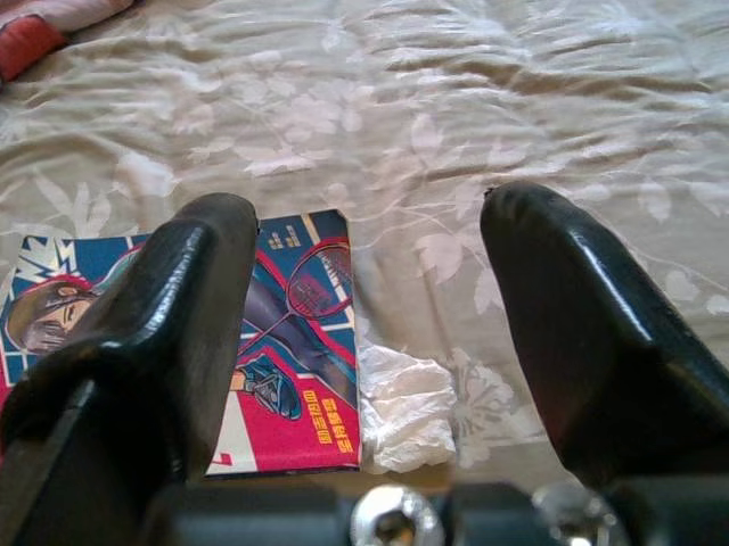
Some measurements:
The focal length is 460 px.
Find the distance between the crumpled white tissue at pixel (x=404, y=405) and the camera. around 22.4 centimeters
Which is closer to where the photo was taken from, the book at pixel (x=302, y=375) or point (x=23, y=56)? the book at pixel (x=302, y=375)
How much distance separates the camera from point (x=23, y=81)? around 38.2 centimeters
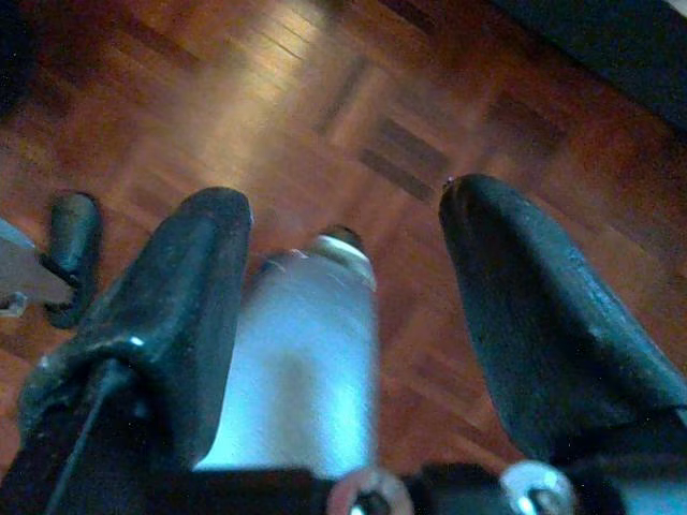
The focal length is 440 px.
Find the distance between the floor at pixel (x=355, y=97) and the camera. around 60.6 centimeters
How much distance separates the camera from point (x=502, y=260)? around 6.8 centimeters
